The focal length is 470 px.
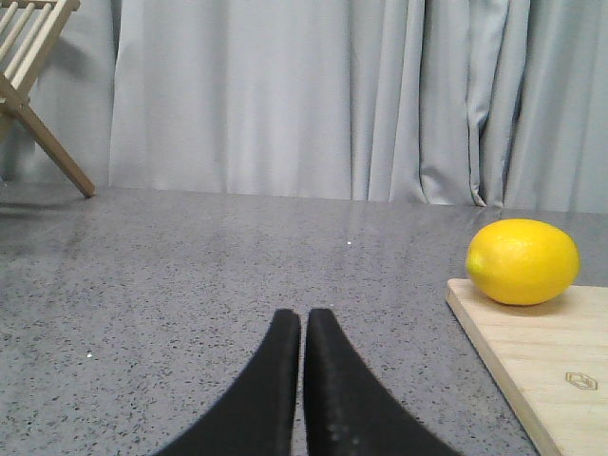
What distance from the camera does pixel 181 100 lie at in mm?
695

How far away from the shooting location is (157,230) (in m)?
0.55

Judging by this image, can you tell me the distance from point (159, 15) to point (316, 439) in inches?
26.85

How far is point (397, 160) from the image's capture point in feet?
2.33

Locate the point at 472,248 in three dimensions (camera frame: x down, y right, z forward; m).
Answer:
(0.030, 0.128, 0.360)

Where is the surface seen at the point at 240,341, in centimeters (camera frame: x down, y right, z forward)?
(9.3, -4.5, 33.1)

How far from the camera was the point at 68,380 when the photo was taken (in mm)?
282

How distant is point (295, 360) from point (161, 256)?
1.356 feet

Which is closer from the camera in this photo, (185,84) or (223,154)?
(185,84)

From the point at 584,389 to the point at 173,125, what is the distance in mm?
608

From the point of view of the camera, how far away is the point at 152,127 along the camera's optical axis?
0.70 m

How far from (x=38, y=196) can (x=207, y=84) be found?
28.6 cm

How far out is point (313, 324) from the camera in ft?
0.33

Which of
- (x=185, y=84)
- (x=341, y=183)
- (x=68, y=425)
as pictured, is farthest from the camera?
(x=341, y=183)

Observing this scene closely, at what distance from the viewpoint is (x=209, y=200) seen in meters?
0.69

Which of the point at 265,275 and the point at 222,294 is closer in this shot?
the point at 222,294

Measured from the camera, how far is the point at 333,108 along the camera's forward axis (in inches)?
27.53

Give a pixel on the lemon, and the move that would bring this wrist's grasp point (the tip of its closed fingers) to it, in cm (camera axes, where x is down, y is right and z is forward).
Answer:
(522,261), offset (0.4, 15.4, 21.7)

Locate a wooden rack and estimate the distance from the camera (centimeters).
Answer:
(44, 135), 54.9 centimeters
